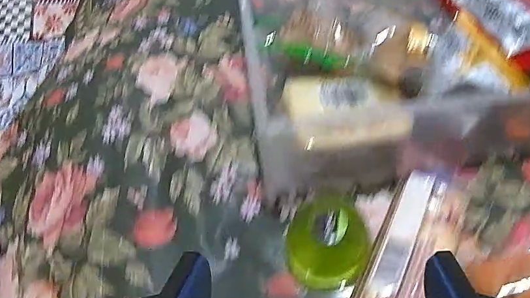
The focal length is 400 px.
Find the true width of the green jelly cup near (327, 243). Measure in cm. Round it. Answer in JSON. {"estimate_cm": 4}
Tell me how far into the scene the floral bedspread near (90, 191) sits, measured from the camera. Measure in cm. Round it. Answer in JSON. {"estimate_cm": 23}
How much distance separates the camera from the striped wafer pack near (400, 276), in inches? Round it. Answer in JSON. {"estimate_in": 7}
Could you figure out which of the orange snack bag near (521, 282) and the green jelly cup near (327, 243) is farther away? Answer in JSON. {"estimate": "green jelly cup"}
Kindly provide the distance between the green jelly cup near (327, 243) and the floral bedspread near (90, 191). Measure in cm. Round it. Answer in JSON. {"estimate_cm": 16}
